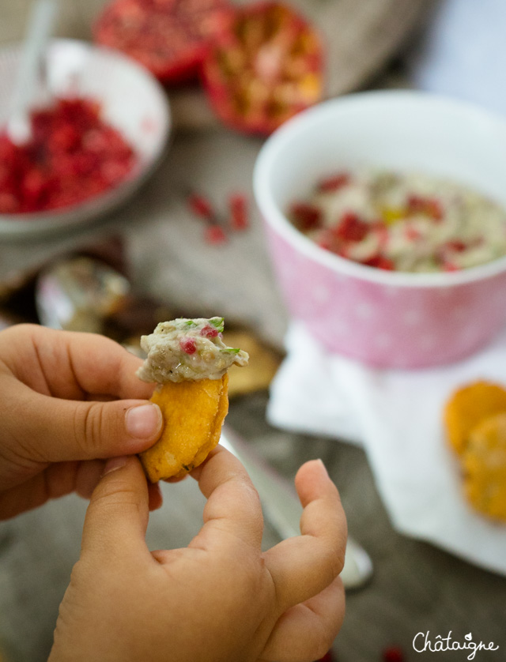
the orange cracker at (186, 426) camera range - 26.2cm
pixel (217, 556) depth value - 24.7cm
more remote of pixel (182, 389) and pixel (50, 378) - pixel (50, 378)
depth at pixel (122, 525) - 25.3cm
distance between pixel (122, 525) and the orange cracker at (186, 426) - 3.5cm
